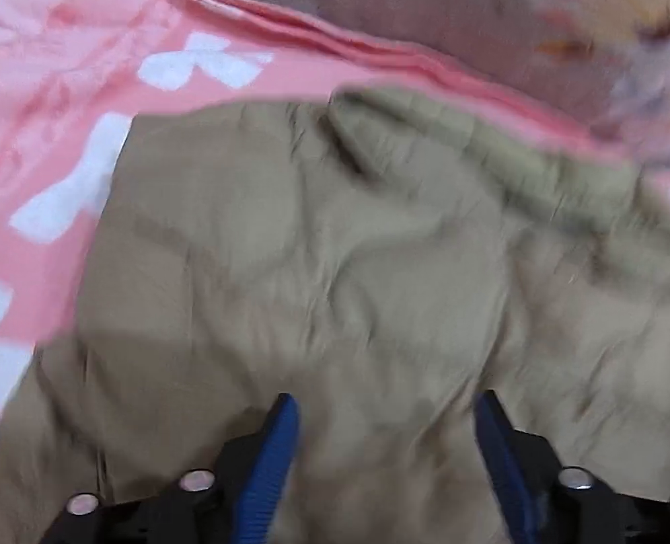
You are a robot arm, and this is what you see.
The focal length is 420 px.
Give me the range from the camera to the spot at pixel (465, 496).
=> around 12.9 cm
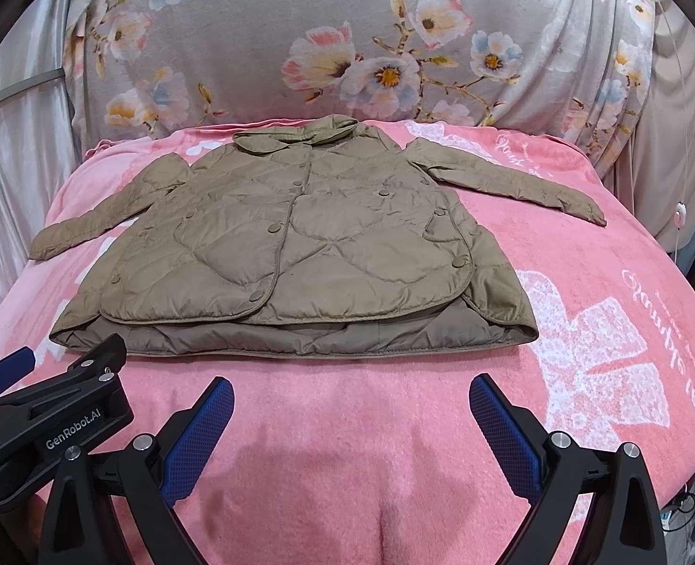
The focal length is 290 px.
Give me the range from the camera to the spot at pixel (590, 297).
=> around 26.9 cm
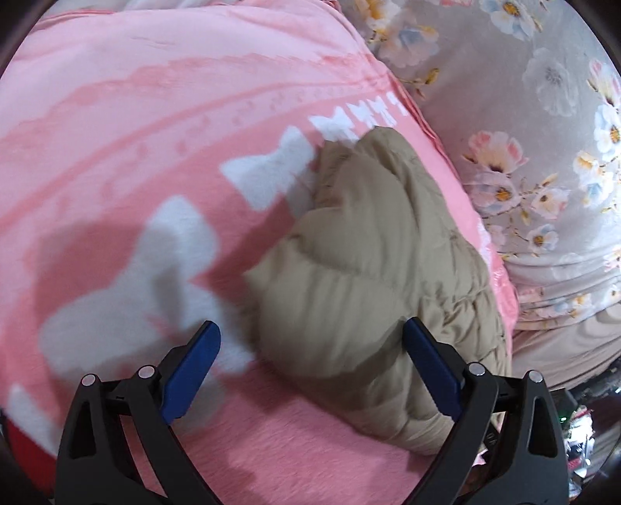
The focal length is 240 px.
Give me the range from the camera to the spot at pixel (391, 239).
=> around 11.8 cm
